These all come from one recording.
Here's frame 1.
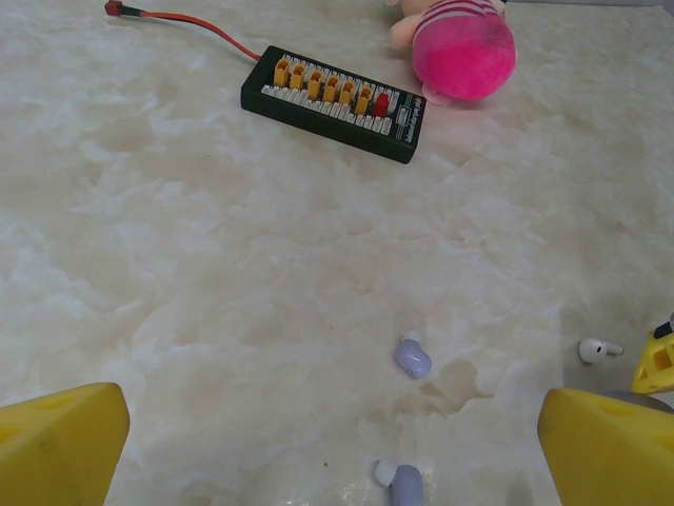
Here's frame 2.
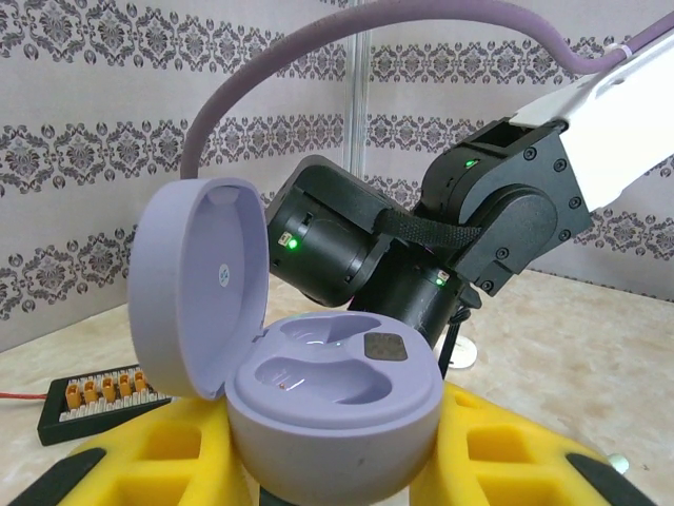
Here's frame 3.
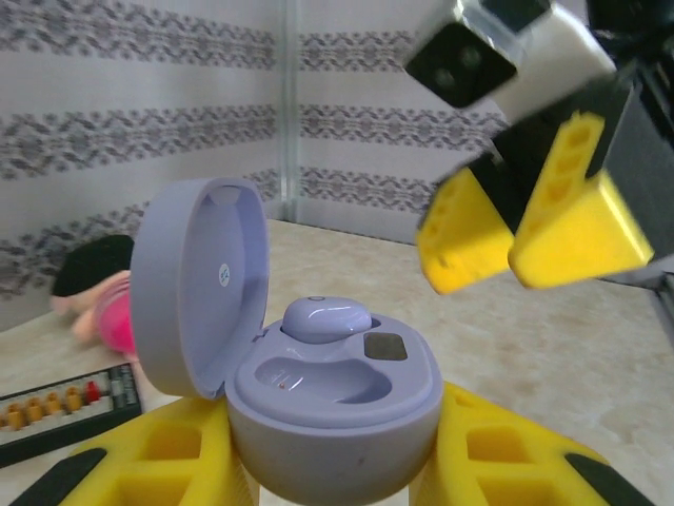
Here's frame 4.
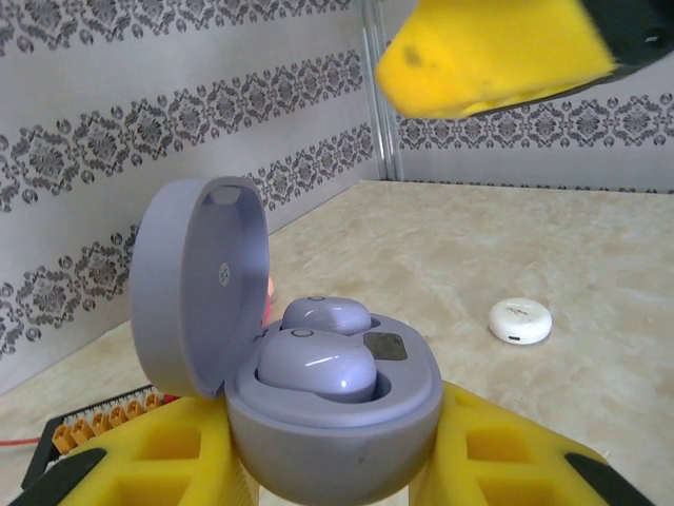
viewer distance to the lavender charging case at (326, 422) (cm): 5.9
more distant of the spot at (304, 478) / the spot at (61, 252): spot at (61, 252)
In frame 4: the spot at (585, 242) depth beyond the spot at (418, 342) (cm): 36.9
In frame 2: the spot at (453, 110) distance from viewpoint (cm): 79.9
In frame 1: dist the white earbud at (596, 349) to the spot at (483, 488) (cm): 11.7
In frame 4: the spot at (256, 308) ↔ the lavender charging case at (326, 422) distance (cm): 4.8
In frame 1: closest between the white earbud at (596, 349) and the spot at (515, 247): white earbud at (596, 349)
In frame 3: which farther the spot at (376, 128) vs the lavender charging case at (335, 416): spot at (376, 128)
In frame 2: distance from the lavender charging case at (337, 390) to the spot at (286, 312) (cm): 48.4
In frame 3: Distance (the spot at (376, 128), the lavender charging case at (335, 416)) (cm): 82.2
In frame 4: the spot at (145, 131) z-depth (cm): 49.9
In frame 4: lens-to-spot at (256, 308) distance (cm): 10.3
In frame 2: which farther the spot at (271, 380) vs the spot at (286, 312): spot at (286, 312)
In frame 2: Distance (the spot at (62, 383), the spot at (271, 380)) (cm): 39.7
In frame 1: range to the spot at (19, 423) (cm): 7.3
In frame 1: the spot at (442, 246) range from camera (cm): 29.6
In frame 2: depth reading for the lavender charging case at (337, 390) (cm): 7.7
